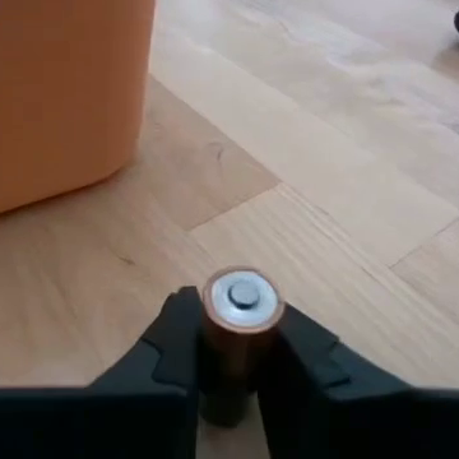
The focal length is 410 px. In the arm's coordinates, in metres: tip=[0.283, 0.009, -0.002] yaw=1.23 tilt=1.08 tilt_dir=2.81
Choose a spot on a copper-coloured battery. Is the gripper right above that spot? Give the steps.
Copper-coloured battery: pixel (239, 304)
Where the gripper would land: (226, 329)
Gap right in the picture ≈ -0.001 m
Gap up in the picture ≈ -0.016 m, after correcting for the viewing angle (in raw pixels, the point is above the landing spot)
Picture right, in the arm's axes = (cos(yaw), sin(yaw)) = (cos(1.23), sin(1.23)) = (0.334, 0.942)
Picture up, in the arm's axes = (-sin(yaw), cos(yaw)) = (-0.942, 0.334)
Move = gap right × picture right + gap up × picture up = -0.001 × (0.334, 0.942) + (-0.016) × (-0.942, 0.334) = (0.015, -0.006) m
New position = tip + move = (0.283, 0.009) + (0.015, -0.006) = (0.298, 0.003) m
Distance to move = √(0.015² + (-0.006)²) = 0.016 m
Lined up (within 0.02 m)? 0.016 < 0.02, so yes
